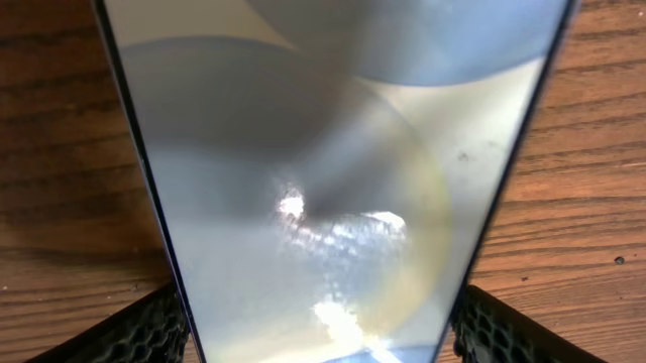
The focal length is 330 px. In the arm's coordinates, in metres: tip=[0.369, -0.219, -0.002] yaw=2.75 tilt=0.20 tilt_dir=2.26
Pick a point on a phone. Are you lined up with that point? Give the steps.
Phone: pixel (328, 112)
Spot straight below the gripper: (320, 298)
Error right in the image ≈ 0.002 m
Error up in the image ≈ 0.055 m
Image right, in the arm's axes = (cos(yaw), sin(yaw)) = (cos(2.75), sin(2.75)) = (-0.924, 0.382)
Image up, in the arm's axes = (-sin(yaw), cos(yaw)) = (-0.382, -0.924)
Move = error right × image right + error up × image up = 0.002 × (-0.924, 0.382) + 0.055 × (-0.382, -0.924) = (-0.023, -0.050) m
Target = tip + move = (0.369, -0.219) + (-0.023, -0.050) = (0.346, -0.269) m
Distance to move = √((-0.023)² + (-0.050)²) = 0.055 m
Lined up (within 0.02 m)? 0.055 ≥ 0.02, so no
